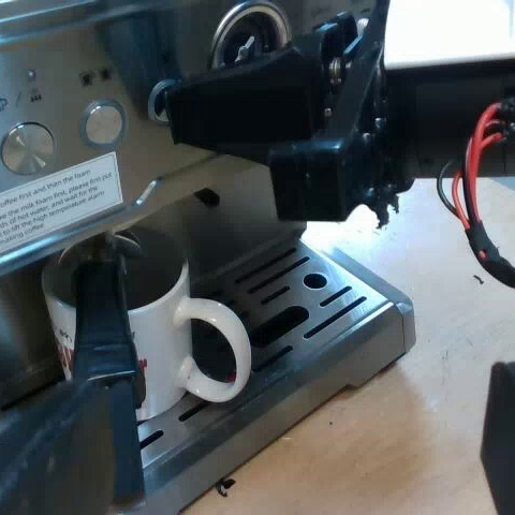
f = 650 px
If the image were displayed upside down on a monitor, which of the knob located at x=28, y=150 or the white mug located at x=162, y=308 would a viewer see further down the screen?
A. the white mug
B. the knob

B.

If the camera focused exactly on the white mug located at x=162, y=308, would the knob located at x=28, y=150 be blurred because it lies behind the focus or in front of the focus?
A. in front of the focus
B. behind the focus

A.

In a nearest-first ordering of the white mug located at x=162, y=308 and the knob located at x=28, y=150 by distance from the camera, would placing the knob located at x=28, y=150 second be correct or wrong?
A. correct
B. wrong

B.

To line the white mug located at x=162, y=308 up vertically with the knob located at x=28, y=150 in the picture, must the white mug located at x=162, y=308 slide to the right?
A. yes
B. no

B.

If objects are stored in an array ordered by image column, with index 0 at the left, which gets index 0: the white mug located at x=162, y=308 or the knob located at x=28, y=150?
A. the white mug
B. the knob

B.

